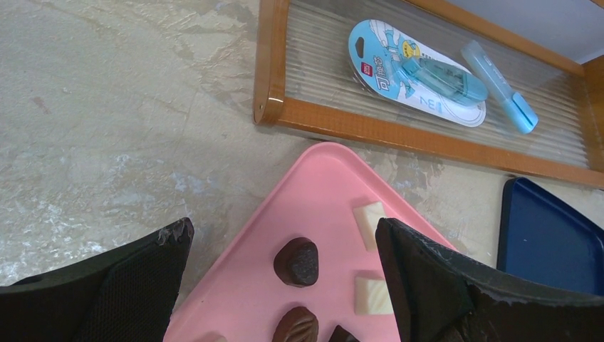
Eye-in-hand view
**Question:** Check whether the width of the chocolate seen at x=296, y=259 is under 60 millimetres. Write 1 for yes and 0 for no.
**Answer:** 1

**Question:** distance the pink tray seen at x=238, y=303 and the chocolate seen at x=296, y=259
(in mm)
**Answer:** ~45 millimetres

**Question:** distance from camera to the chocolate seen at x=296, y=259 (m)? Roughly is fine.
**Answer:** ~0.20 metres

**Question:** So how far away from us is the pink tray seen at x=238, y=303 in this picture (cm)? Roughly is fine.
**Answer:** ~19 centimetres

